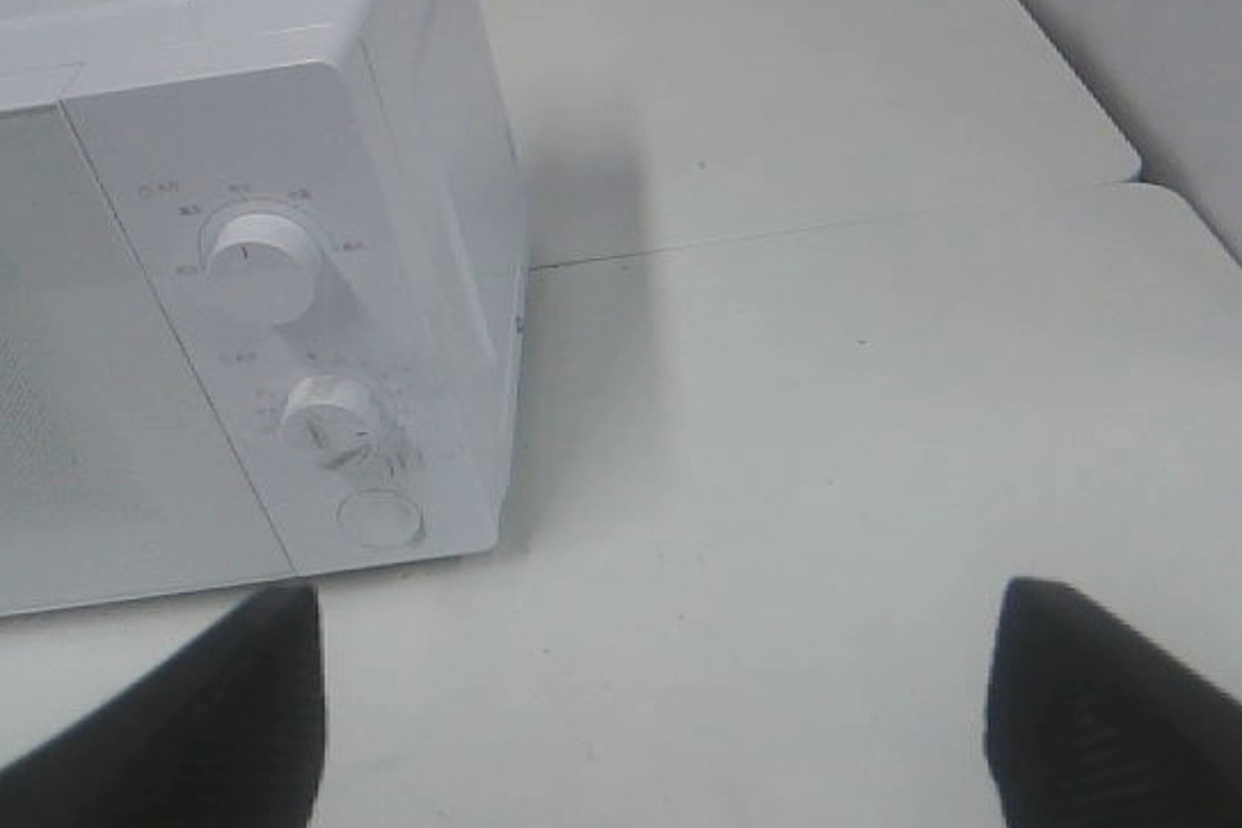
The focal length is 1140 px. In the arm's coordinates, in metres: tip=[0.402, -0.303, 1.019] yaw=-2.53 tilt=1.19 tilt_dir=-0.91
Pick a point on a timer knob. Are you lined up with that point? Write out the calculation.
Timer knob: pixel (266, 261)
Going straight down, the gripper lands: below the image
Offset right in the image ≈ -0.142 m
Offset up in the image ≈ 0.249 m
Image right, in the arm's axes = (cos(yaw), sin(yaw)) = (cos(-2.53), sin(-2.53)) = (-0.819, -0.574)
Image up, in the arm's axes = (-sin(yaw), cos(yaw)) = (0.574, -0.819)
Move = offset right × image right + offset up × image up = -0.142 × (-0.819, -0.574) + 0.249 × (0.574, -0.819) = (0.259, -0.122) m
New position = tip + move = (0.402, -0.303) + (0.259, -0.122) = (0.661, -0.425) m
Length of the move = √(0.259² + (-0.122)²) = 0.286 m
Lined up (within 0.02 m)? 0.286 ≥ 0.02, so no
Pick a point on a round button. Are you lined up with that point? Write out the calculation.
Round button: pixel (383, 520)
Going straight down, the gripper lands: below the image
Offset right in the image ≈ -0.142 m
Offset up in the image ≈ 0.255 m
Image right, in the arm's axes = (cos(yaw), sin(yaw)) = (cos(-2.53), sin(-2.53)) = (-0.819, -0.574)
Image up, in the arm's axes = (-sin(yaw), cos(yaw)) = (0.574, -0.819)
Move = offset right × image right + offset up × image up = -0.142 × (-0.819, -0.574) + 0.255 × (0.574, -0.819) = (0.263, -0.127) m
New position = tip + move = (0.402, -0.303) + (0.263, -0.127) = (0.665, -0.430) m
Length of the move = √(0.263² + (-0.127)²) = 0.292 m
Lined up (within 0.02 m)? 0.292 ≥ 0.02, so no
